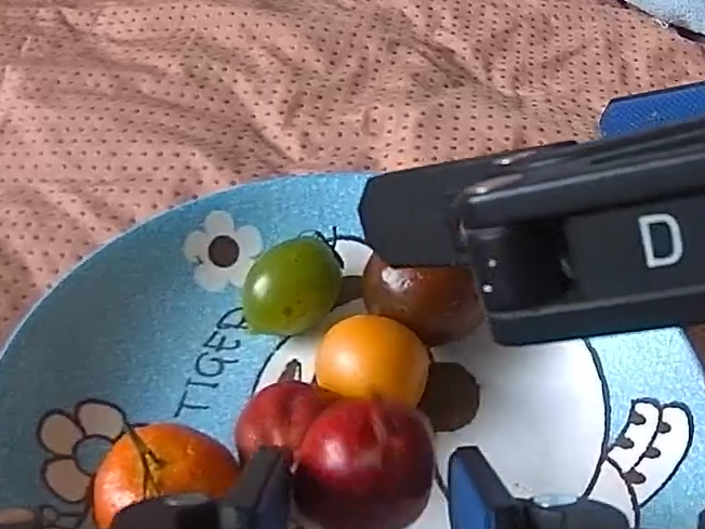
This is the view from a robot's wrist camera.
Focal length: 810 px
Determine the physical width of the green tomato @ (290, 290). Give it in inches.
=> Somewhere near 1.3 inches.
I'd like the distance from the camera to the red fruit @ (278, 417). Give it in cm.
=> Close to 20.0 centimeters.
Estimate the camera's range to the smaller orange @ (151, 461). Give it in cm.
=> 18.6 centimeters.
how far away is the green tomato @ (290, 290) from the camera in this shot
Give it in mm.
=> About 249 millimeters.
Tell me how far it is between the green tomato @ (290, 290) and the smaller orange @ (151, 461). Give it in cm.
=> Roughly 8.0 centimeters in a straight line.
